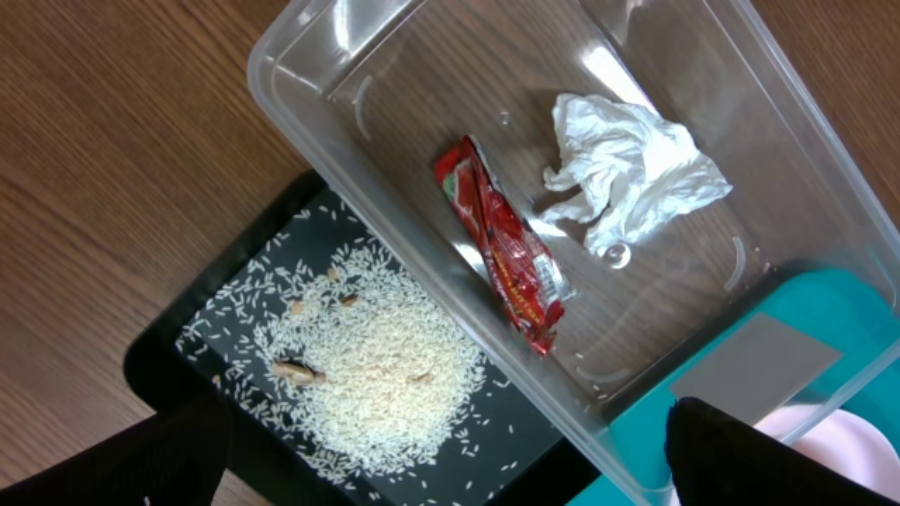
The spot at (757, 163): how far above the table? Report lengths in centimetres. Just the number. 1.7
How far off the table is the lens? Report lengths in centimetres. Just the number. 30.1
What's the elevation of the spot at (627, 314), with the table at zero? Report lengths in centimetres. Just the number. 0.0
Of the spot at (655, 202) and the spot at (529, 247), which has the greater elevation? spot at (655, 202)
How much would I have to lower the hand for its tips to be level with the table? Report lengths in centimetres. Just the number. 21.5
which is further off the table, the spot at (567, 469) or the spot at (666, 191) spot at (666, 191)
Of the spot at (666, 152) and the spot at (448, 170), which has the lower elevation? spot at (448, 170)
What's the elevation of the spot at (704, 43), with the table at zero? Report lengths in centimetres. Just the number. 3.6
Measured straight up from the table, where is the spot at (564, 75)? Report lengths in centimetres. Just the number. 0.0
